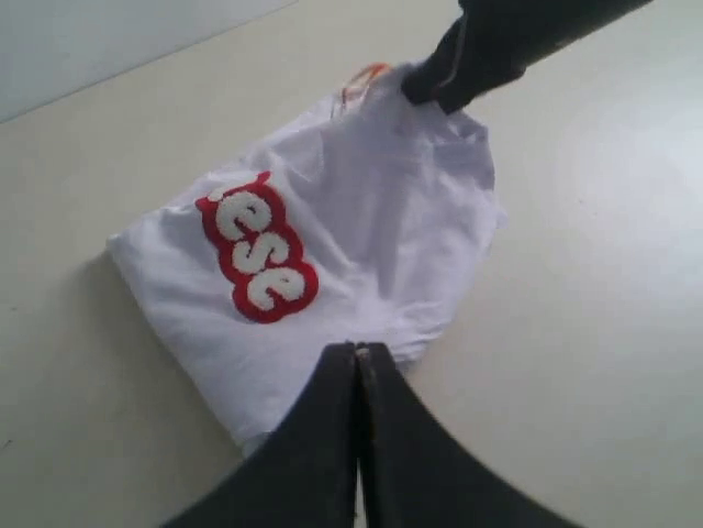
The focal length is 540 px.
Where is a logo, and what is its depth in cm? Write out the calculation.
Position in the image: (259, 248)
Edges: (220, 267), (295, 233)
Apparent span = √((295 - 220)² + (267 - 233)²) = 82 px
True span ≈ 6.4 cm
Depth = focal length · true span / apparent span = 540 · 6.4 / 82 = 42.1 cm
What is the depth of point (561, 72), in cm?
65.8
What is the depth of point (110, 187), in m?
0.520
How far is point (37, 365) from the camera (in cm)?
41.4
